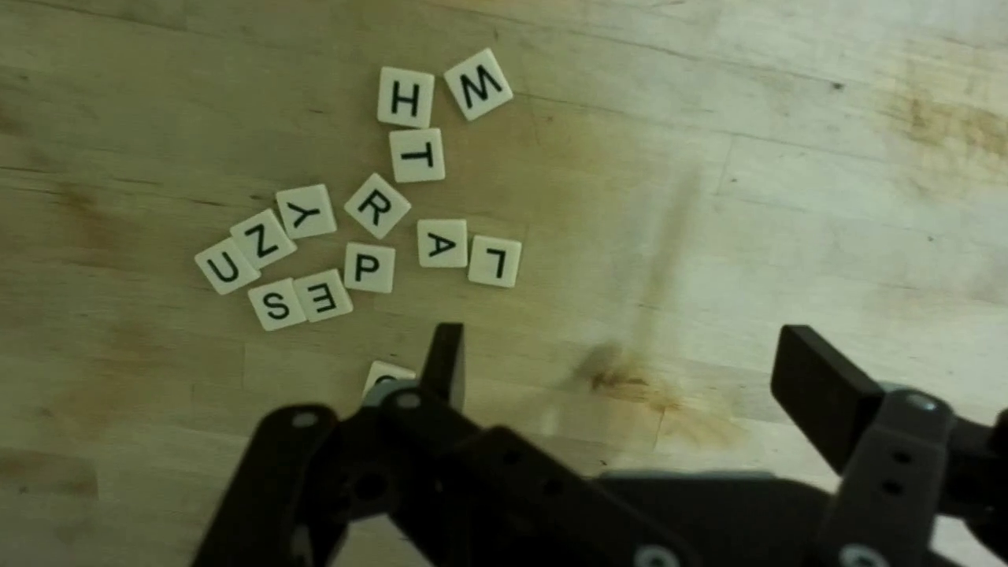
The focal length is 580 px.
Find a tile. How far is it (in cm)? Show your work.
Position in the image: (376, 205)
Edge pixels: (359, 190), (396, 223)
Span in the image = √((396 − 359)² + (223 − 190)²) = 50 px
Real span ≈ 1.9 cm
Distance from the camera = focal length × real span / span in the image = 580 × 1.9 / 50 = 22.0 cm
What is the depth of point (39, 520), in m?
0.271
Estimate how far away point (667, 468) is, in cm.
26.2
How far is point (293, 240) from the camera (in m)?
0.226
